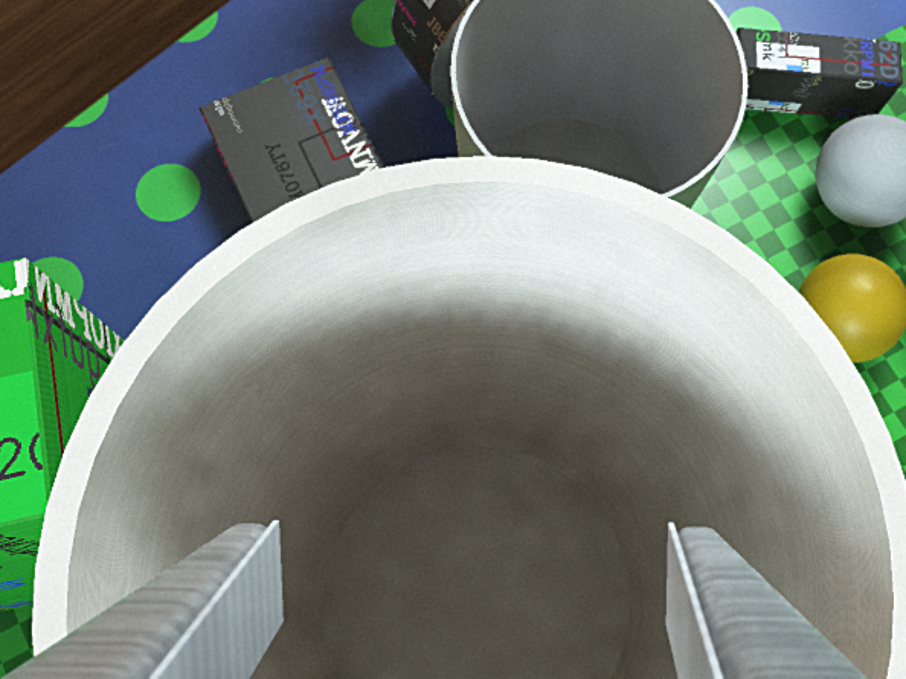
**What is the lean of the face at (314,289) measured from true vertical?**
0 degrees

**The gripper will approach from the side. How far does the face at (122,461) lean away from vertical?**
0 degrees

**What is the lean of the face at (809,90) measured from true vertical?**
0 degrees

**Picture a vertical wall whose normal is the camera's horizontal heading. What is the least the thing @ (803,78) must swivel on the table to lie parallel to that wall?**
5 degrees

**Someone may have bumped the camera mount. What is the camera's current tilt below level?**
74 degrees

